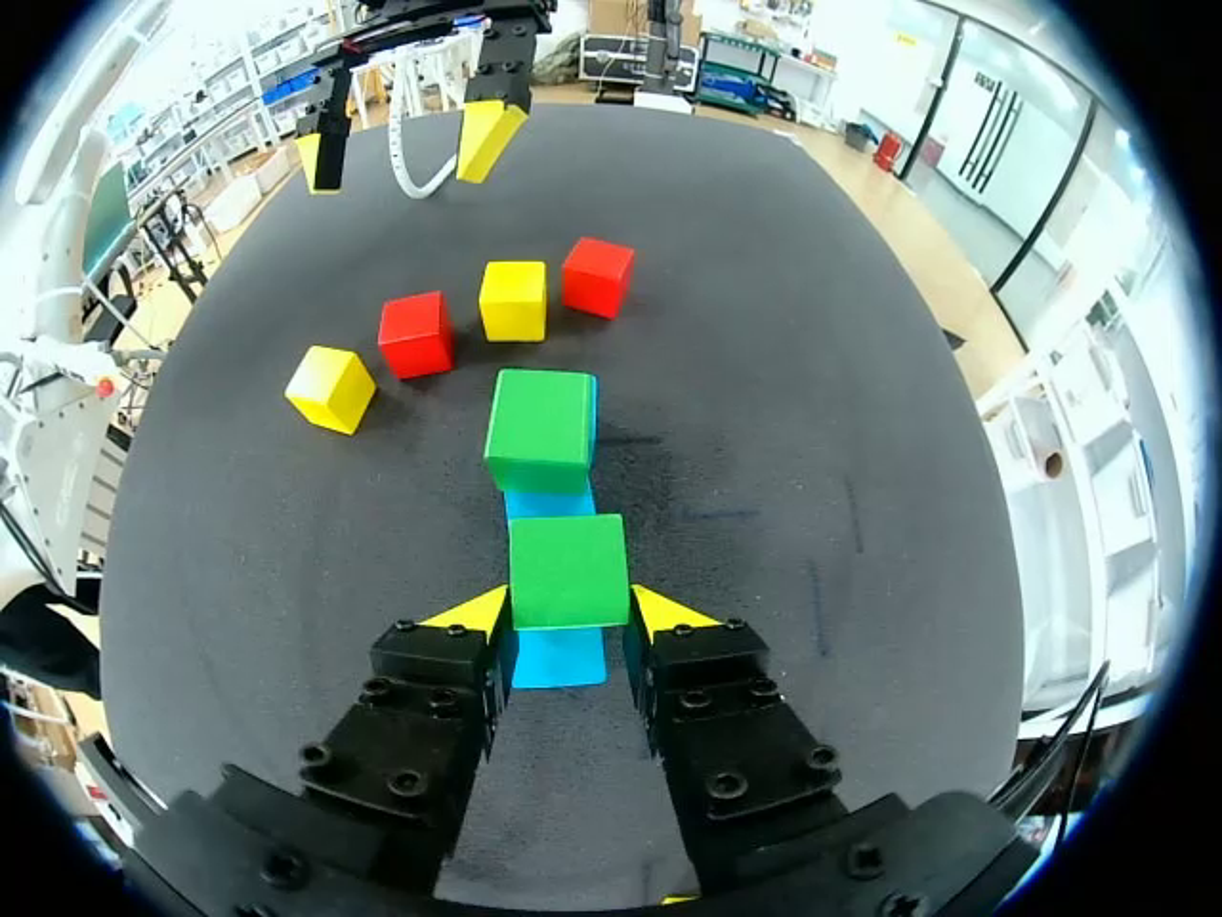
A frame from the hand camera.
If crop_x is updated from the green cube at pixel column 566, row 562's center x to the yellow cube at pixel column 329, row 390's center x, does the crop move toward the right or left?
=> left
If the picture loses rows of pixels from its top, does the green cube at pixel column 566, row 562 outlast the yellow cube at pixel column 329, row 390?
=> yes
If the items were listed from top to bottom as they appear in the image, would the yellow cube at pixel column 329, row 390 come after the green cube at pixel column 566, row 562?
=> no
A gripper starting at the camera moves straight at a fixed speed. Which of the green cube at pixel column 566, row 562 or the solid red cube at pixel column 596, row 266 takes more time to reach?
=> the solid red cube
Would a robot that believes the green cube at pixel column 566, row 562 is further right than the yellow cube at pixel column 329, row 390 in this view be mistaken?
=> no
Suppose a lens blur is added that grows stronger with distance from the camera. Which of the green cube at pixel column 566, row 562 or the solid red cube at pixel column 596, row 266 would be less blurred?
=> the green cube
